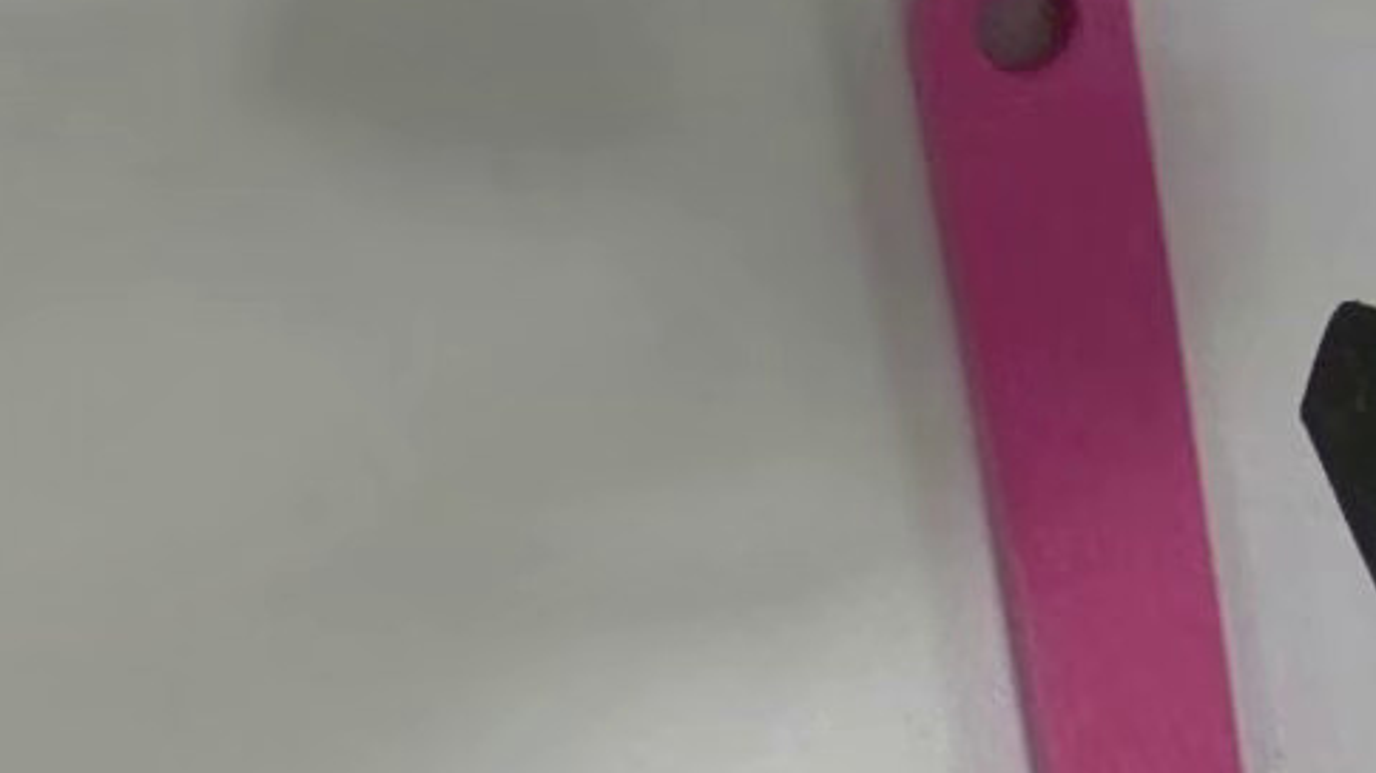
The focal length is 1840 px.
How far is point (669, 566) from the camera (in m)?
0.173
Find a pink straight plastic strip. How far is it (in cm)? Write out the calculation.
Location: (1027, 126)
Edge pixels: (1002, 584), (1209, 550)
Size in the image = √((1209 - 1002)² + (584 - 550)²) = 210 px
True size ≈ 1.9 cm
Depth = focal length · true size / size in the image = 1840 · 1.9 / 210 = 16.6 cm
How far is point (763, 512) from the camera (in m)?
0.171
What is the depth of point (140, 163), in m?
0.162
